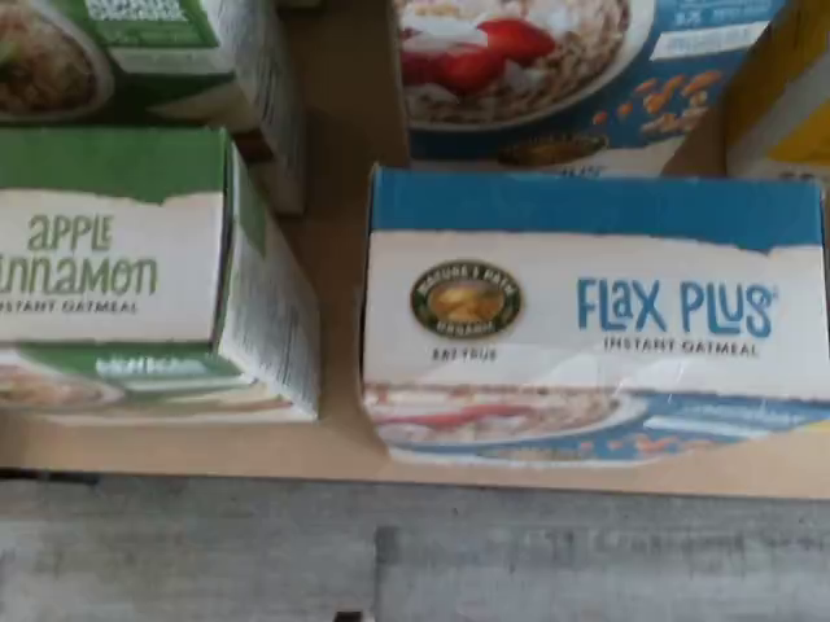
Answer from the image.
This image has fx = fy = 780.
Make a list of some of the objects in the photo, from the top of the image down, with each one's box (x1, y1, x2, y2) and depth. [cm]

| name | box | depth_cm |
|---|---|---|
| green oatmeal box | [0, 0, 305, 214] | 27.0 |
| blue oatmeal box | [396, 0, 786, 176] | 29.1 |
| green oatmeal box | [0, 127, 319, 424] | 20.9 |
| blue oatmeal box | [362, 168, 830, 465] | 20.3 |

